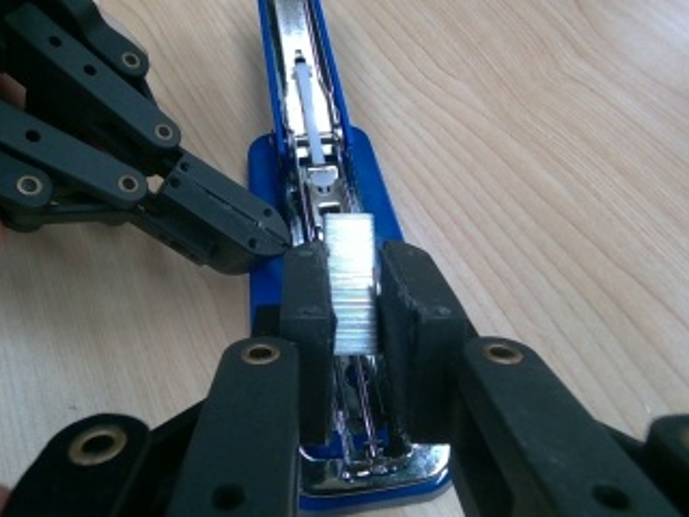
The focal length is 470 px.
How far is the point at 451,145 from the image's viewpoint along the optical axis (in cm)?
20.0

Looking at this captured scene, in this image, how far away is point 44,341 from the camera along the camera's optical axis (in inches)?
5.90

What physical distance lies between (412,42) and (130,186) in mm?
170

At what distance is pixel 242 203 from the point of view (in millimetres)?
132

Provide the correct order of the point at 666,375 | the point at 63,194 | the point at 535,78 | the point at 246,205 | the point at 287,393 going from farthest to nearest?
the point at 535,78 → the point at 666,375 → the point at 246,205 → the point at 63,194 → the point at 287,393

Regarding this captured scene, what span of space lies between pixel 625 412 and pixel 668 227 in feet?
0.26

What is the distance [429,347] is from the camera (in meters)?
0.07

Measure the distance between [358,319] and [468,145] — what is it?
13.2cm

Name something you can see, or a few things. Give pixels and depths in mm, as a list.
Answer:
- staple strip [354, 283]: 95 mm
- open blue stapler [317, 194]: 145 mm

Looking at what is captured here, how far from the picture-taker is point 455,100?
8.41 inches

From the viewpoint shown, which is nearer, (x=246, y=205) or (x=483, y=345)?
(x=483, y=345)

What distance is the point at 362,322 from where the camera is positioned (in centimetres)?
9.4

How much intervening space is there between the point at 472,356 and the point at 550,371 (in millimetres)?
10

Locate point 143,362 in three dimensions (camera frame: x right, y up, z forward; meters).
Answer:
(-0.066, -0.034, 0.148)

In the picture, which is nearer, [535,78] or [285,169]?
[285,169]

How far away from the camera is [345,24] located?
0.776 ft

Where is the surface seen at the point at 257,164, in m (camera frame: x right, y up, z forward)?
(-0.033, 0.036, 0.176)

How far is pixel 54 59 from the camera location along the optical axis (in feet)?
0.37
